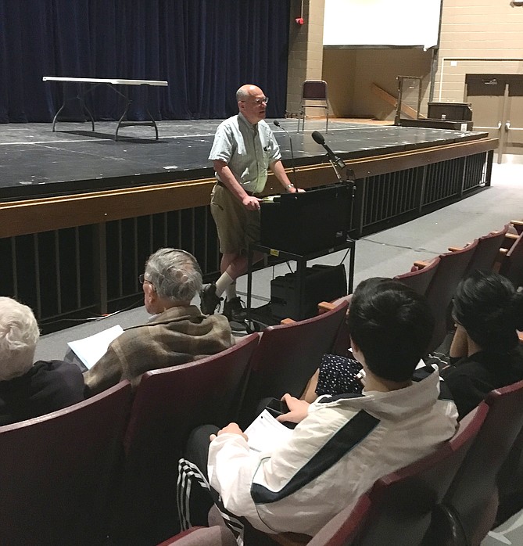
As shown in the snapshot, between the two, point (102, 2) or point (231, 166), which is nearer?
point (231, 166)

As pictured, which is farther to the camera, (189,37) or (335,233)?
(189,37)

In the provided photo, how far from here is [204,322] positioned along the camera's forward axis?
168cm

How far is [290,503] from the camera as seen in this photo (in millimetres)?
1053

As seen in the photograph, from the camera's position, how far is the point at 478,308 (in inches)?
62.8

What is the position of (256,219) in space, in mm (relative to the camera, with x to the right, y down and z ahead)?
(-27, -267, 3197)

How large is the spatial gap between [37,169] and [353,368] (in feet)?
8.08

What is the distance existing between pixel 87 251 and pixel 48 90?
4913 millimetres

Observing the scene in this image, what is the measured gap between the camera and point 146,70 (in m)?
8.86

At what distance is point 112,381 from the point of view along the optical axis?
155 cm

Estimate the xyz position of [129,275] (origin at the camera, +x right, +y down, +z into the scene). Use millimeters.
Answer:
(-751, 16, 3643)

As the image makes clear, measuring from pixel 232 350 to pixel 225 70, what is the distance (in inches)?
358

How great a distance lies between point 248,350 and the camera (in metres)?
1.55

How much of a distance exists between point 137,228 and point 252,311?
917mm

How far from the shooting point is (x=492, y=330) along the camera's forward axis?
155 centimetres

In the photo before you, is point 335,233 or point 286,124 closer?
point 335,233

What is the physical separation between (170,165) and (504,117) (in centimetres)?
865

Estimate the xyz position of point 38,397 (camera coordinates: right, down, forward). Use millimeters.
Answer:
(-469, 262, 1350)

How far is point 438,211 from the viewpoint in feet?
21.5

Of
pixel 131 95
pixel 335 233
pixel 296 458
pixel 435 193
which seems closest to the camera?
pixel 296 458

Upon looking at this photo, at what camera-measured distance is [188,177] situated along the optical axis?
376cm

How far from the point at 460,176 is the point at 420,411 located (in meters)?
6.99

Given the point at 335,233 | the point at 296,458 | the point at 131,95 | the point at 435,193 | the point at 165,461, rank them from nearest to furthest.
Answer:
the point at 296,458
the point at 165,461
the point at 335,233
the point at 435,193
the point at 131,95
